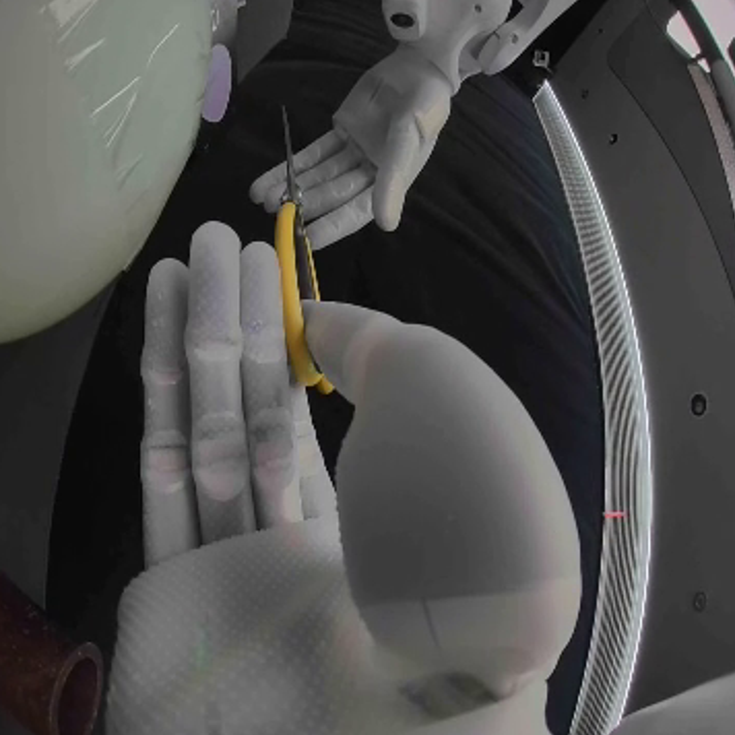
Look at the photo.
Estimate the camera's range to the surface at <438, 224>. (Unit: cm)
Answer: 88.9 centimeters.
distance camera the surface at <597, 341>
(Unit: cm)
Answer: 115.1 centimeters, roughly.
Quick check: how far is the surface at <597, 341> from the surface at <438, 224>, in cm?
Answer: The distance is about 101.3 centimeters.
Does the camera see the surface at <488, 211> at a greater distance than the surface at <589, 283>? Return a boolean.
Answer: False
